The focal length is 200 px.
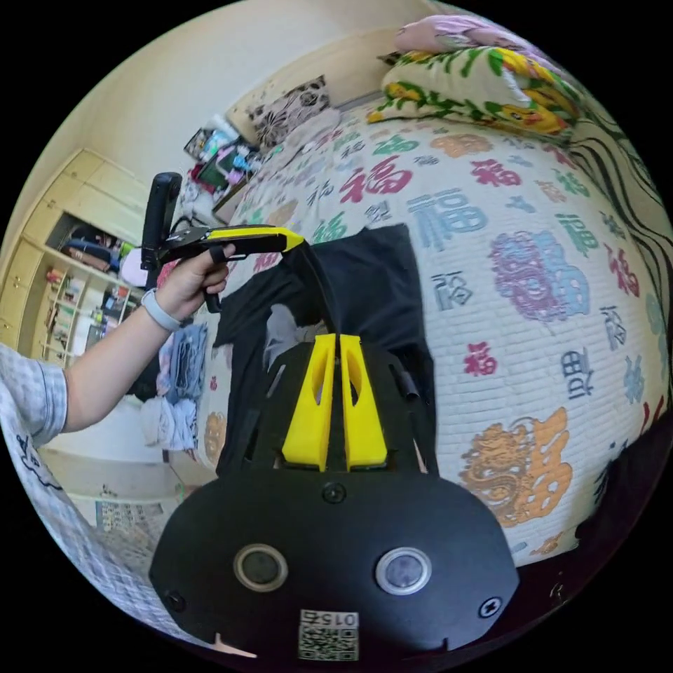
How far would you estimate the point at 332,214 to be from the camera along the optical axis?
1.360 feet

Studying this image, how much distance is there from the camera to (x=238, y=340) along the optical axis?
0.449 m

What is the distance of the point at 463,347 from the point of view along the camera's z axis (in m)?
0.220

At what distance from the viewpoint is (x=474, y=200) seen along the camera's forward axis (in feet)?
0.818

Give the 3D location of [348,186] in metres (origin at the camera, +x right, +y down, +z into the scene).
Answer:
(0.028, -0.411, 0.425)

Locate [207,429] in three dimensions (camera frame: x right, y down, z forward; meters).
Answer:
(-0.392, 0.261, 0.478)

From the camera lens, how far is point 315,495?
43 millimetres

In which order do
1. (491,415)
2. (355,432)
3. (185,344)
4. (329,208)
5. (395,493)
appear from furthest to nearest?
(185,344)
(329,208)
(491,415)
(355,432)
(395,493)

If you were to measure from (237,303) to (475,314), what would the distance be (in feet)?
1.827

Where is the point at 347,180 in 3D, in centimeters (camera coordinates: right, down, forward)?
(2.5, -44.6, 43.8)

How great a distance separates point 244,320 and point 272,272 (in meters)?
0.139

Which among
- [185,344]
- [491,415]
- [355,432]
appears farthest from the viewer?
[185,344]

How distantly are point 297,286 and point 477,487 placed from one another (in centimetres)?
45.2

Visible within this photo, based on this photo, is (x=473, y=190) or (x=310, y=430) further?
(x=473, y=190)

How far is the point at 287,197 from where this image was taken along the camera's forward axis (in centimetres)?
60.1

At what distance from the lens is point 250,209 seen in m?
0.773

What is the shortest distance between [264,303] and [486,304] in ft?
1.431

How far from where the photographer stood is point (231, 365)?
0.444m

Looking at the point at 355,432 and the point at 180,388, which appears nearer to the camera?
the point at 355,432

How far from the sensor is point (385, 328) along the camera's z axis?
270mm

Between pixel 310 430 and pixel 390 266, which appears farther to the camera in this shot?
pixel 390 266

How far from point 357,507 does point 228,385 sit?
0.514 m

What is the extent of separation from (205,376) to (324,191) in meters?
0.676
